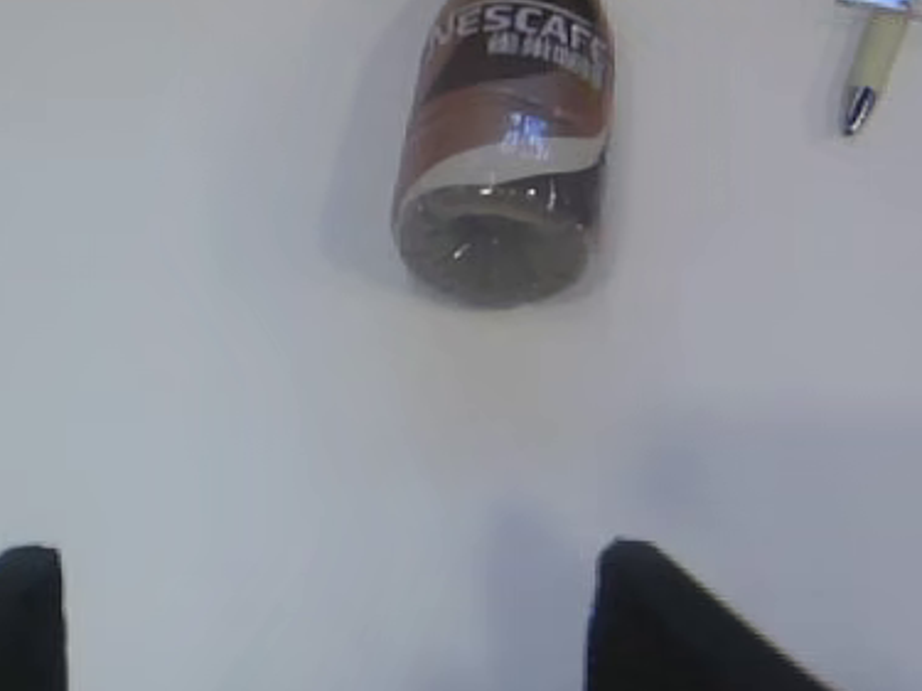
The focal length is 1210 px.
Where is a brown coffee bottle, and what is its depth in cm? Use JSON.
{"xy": [507, 136], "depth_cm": 31.8}
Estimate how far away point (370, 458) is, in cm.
33.9
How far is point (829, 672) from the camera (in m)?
0.312
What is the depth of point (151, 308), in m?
0.361
